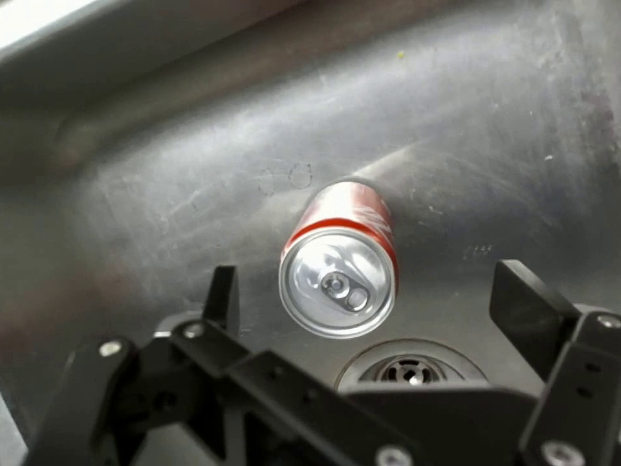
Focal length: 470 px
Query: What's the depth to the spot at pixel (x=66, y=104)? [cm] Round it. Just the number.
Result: 27
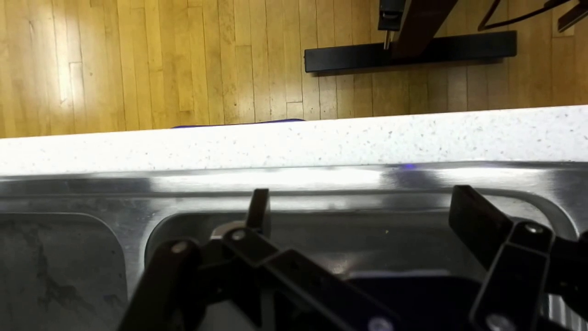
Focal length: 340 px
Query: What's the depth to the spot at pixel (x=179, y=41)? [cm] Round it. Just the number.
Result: 114
